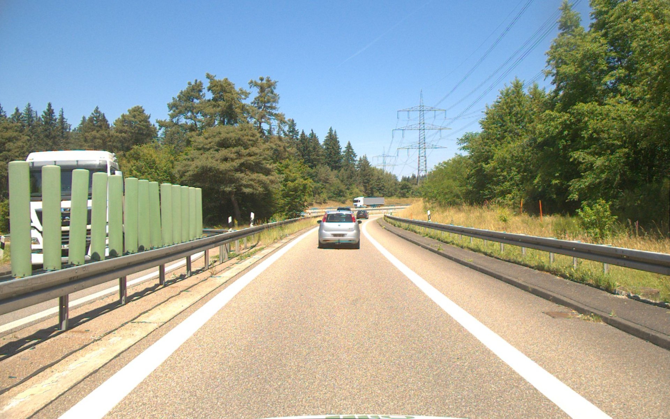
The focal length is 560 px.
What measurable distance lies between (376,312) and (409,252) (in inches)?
491

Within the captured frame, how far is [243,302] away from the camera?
9.15 meters

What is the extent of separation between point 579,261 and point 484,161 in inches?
1331

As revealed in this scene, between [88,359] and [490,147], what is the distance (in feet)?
135

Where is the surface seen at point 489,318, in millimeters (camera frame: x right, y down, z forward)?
(2118, 1529, 8038)

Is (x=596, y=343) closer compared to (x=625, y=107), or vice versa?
(x=596, y=343)

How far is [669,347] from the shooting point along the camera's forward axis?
253 inches

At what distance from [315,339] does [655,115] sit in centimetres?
2289

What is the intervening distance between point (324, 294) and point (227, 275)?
3.36 m

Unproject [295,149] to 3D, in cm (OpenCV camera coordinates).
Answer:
(-550, -650, 6797)

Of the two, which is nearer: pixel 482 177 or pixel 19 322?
pixel 19 322

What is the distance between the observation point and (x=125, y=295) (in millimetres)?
10069

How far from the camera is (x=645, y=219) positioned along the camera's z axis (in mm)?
21767

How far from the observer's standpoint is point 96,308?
8.65 m

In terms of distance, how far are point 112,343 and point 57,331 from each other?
1.13 m

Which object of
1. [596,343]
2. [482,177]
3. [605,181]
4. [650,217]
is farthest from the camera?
[482,177]

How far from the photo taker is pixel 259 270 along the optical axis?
13.8 metres

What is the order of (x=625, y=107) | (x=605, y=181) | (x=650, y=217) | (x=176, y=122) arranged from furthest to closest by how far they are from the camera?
(x=176, y=122) > (x=605, y=181) > (x=625, y=107) > (x=650, y=217)

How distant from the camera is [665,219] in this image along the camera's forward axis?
69.5ft

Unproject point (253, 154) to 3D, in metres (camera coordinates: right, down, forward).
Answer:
(-7.62, -4.29, 49.44)

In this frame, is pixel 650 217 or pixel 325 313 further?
pixel 650 217

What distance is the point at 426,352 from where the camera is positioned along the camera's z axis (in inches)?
240

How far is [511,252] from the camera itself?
53.2 feet
